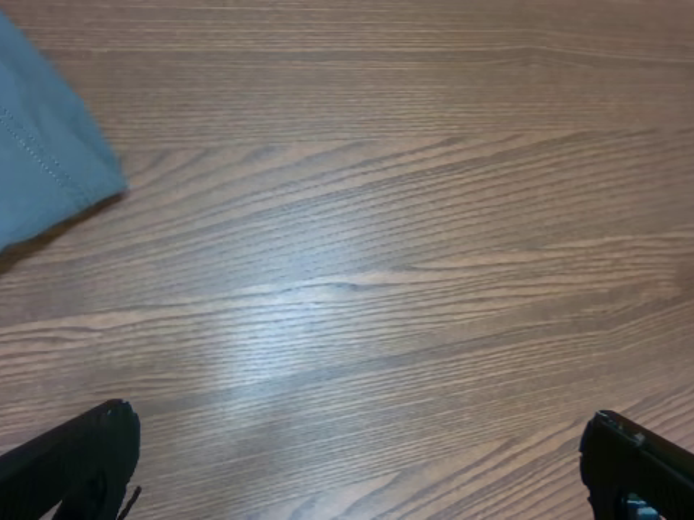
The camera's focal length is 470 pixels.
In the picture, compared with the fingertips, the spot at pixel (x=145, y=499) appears lower.
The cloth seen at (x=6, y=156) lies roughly 31cm from the fingertips.
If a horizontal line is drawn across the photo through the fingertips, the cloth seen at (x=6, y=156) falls above it.
